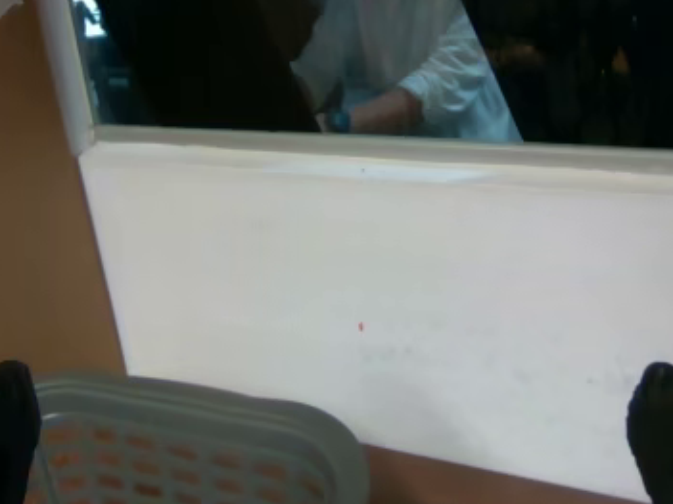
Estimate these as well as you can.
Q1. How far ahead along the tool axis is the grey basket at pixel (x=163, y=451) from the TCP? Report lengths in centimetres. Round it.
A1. Looks like 25 centimeters.

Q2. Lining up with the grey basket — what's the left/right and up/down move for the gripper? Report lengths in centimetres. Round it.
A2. Correction is 12 centimeters to the left and 31 centimeters down.

